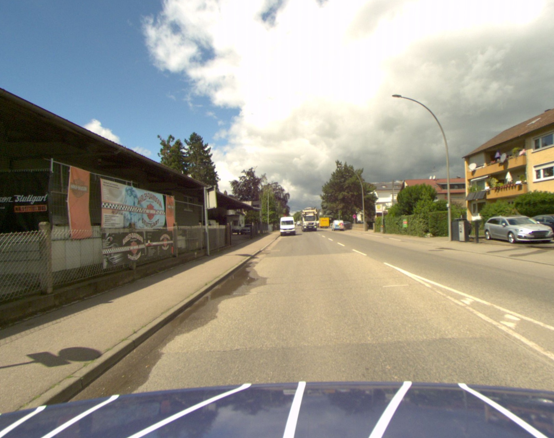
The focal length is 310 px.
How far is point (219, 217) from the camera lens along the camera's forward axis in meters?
40.3

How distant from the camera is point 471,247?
1637 centimetres

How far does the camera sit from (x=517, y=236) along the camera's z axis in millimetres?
15322

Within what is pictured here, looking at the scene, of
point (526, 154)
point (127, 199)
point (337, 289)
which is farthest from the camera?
point (526, 154)

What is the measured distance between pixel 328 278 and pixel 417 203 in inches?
831

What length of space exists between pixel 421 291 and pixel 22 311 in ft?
24.7

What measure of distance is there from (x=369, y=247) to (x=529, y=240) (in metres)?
8.17

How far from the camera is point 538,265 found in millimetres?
10034

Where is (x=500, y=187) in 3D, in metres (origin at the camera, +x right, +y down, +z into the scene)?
(23.67, -3.24, 31.08)

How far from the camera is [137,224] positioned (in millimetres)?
11094

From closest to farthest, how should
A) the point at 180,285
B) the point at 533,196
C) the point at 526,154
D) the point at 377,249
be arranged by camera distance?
the point at 180,285, the point at 377,249, the point at 533,196, the point at 526,154

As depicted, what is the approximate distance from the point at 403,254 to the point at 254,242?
52.5ft

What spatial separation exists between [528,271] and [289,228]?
32.5 metres

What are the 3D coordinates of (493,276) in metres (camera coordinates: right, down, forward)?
(6.28, 1.66, 8.45)

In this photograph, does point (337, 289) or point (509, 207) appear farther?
point (509, 207)

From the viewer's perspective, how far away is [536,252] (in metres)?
12.5

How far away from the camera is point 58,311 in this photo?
19.7 feet

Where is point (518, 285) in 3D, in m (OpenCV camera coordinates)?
(5.89, 1.61, 7.05)

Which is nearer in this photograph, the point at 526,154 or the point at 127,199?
the point at 127,199

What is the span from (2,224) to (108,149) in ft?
13.8

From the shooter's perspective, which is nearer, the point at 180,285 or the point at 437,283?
the point at 437,283

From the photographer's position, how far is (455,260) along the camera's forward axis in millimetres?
11811

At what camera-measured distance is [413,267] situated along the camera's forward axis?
10298 mm
